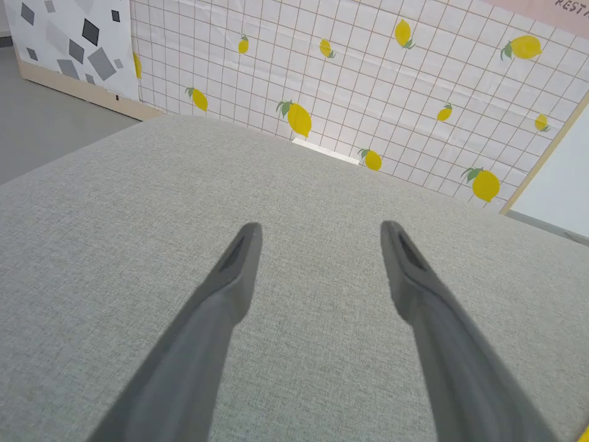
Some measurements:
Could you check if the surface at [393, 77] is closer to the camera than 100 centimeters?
yes
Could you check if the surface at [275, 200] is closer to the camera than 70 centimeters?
yes
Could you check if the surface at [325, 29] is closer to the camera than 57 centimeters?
no
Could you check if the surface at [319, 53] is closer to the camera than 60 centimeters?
no
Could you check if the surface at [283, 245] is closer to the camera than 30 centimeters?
yes
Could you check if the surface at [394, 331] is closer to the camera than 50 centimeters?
yes
